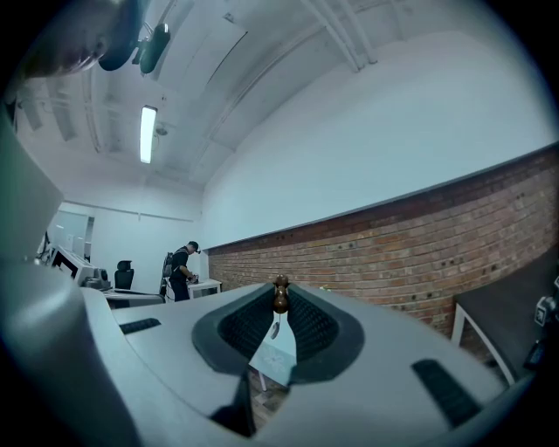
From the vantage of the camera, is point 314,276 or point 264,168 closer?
point 314,276

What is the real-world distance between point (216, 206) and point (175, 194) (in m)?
1.440

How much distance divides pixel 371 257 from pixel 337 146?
844 mm

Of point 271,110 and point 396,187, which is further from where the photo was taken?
point 271,110

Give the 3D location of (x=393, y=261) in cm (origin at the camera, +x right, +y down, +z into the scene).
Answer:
(71.6, 25.7, 66.8)

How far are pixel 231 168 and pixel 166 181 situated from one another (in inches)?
79.69

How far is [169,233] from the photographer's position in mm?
2464

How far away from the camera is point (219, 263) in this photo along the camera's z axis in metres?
2.328

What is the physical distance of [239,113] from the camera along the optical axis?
4.942 ft

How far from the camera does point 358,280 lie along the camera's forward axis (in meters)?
0.799

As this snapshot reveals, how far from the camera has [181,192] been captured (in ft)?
9.220

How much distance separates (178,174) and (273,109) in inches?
104.90

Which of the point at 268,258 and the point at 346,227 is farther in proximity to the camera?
the point at 268,258

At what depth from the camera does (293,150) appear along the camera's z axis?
3.891 feet

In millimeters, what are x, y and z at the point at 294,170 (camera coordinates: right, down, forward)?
(128, -454, 1140)

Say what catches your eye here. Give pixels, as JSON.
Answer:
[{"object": "spoon", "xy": [275, 329]}]

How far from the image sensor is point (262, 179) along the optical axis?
145.4 centimetres

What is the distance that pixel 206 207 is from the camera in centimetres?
281.1
